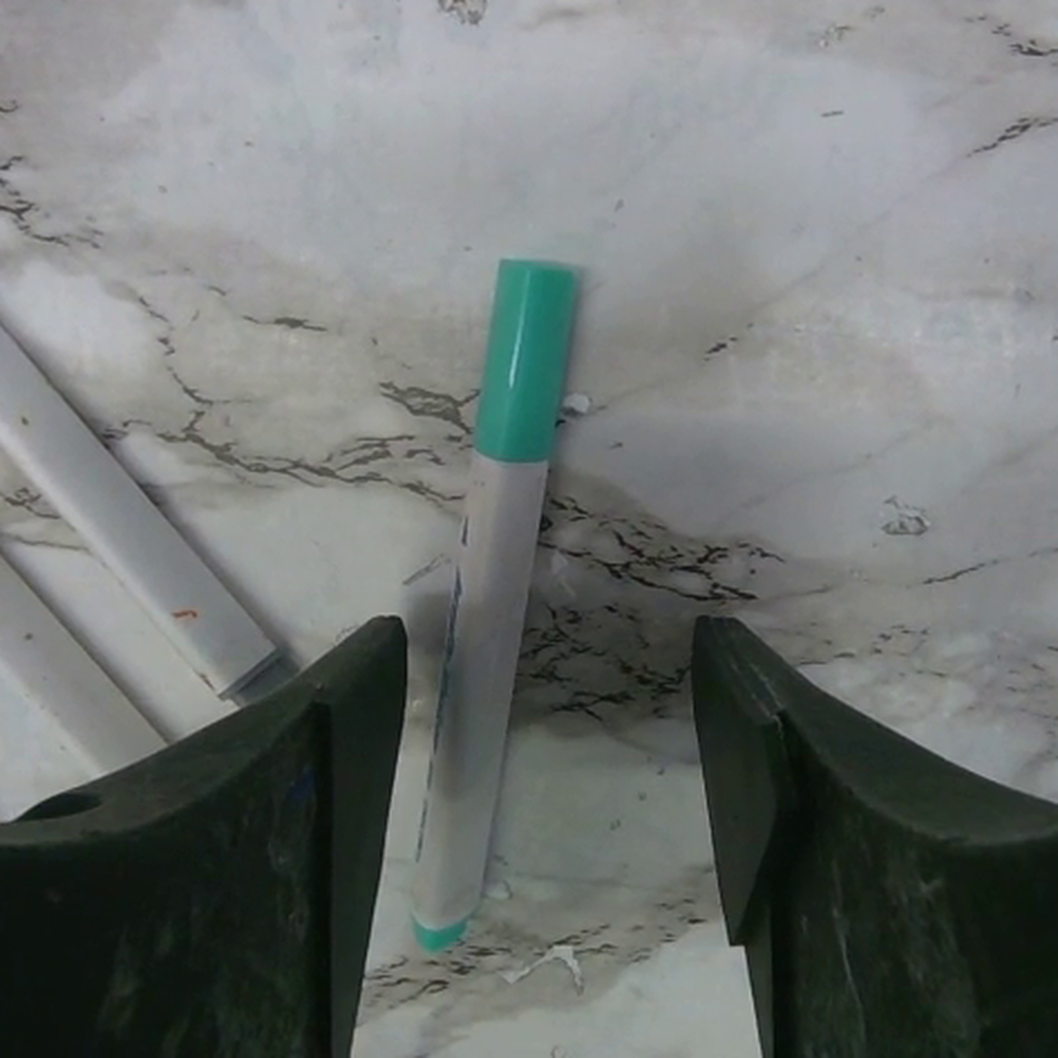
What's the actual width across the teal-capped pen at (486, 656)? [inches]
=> Around 0.5 inches
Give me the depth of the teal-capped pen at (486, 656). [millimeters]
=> Around 150 millimeters
